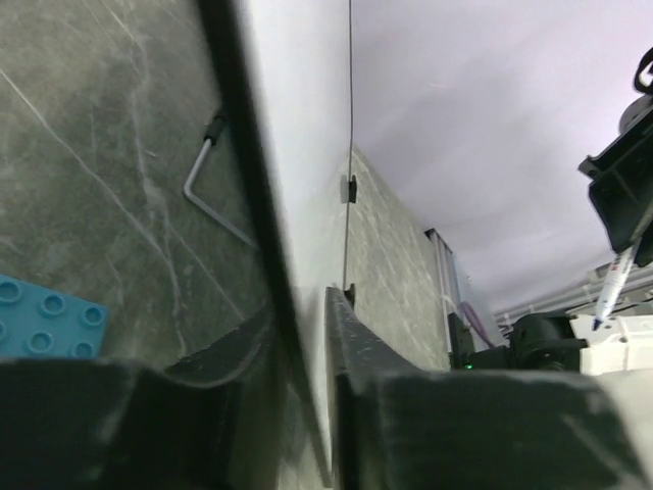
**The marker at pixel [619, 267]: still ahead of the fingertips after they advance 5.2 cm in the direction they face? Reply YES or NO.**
YES.

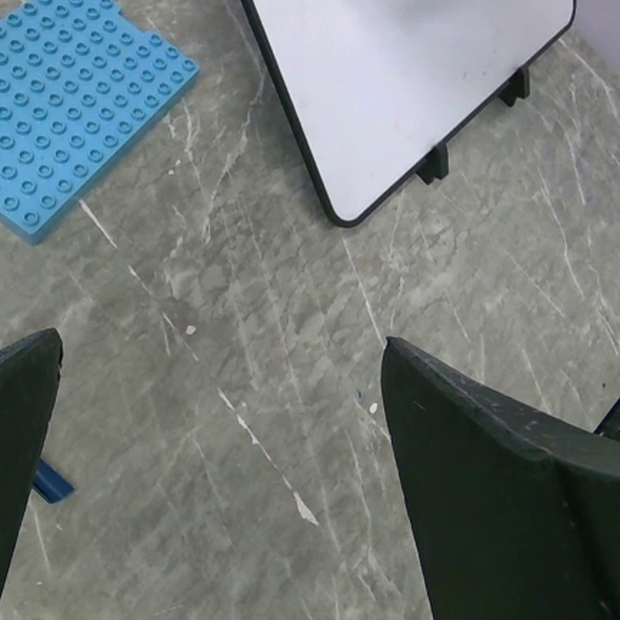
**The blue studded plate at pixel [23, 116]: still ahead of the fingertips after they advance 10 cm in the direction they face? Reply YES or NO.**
YES.

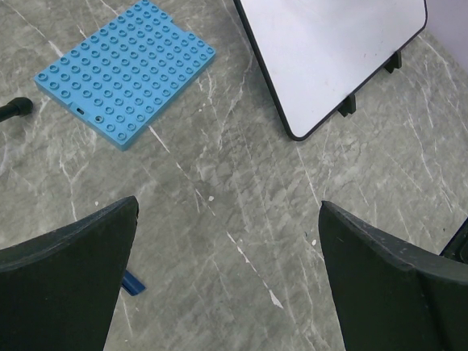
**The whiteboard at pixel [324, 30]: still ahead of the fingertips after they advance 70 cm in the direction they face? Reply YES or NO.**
NO.

